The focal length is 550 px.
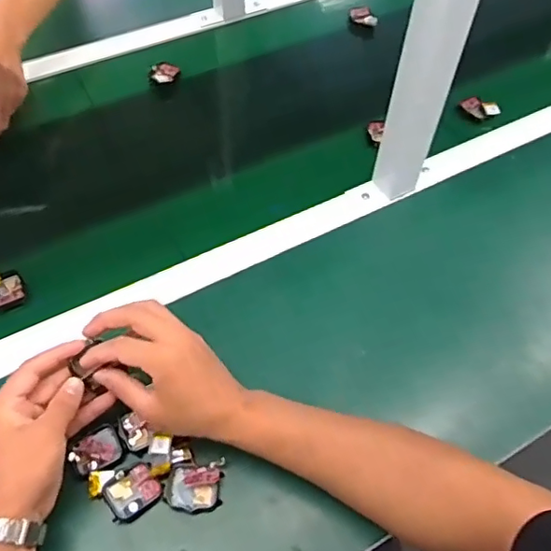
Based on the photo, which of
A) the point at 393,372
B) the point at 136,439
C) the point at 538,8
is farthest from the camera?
the point at 538,8

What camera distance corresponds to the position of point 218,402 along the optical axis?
1.425 ft

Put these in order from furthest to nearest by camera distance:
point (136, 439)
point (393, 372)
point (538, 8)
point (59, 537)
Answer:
1. point (538, 8)
2. point (393, 372)
3. point (136, 439)
4. point (59, 537)

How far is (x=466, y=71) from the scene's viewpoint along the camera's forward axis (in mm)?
1449

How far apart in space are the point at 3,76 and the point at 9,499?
19.61 inches

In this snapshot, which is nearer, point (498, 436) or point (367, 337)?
point (498, 436)

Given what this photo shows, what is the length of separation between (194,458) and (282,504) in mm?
86

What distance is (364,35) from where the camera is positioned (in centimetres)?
86.8

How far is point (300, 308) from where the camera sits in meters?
0.608

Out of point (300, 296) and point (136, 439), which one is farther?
point (300, 296)

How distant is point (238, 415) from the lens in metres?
0.435

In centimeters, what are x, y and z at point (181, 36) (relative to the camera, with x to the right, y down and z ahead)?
(-14.8, -37.7, 87.0)

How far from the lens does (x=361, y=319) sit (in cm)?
59.3

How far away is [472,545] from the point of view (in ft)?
1.308

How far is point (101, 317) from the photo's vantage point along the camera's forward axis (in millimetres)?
450

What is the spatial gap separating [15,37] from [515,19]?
1164 millimetres

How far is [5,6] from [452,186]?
59.8 centimetres

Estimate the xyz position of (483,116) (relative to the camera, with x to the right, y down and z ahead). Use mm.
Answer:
(277, -212, 734)

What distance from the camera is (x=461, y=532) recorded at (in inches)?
15.69

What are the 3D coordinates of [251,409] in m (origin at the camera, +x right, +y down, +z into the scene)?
(-0.019, 0.107, 0.438)

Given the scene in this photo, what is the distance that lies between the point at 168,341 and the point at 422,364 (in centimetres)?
27.6

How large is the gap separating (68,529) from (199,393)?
15.8 centimetres

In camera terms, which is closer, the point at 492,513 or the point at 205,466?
the point at 492,513
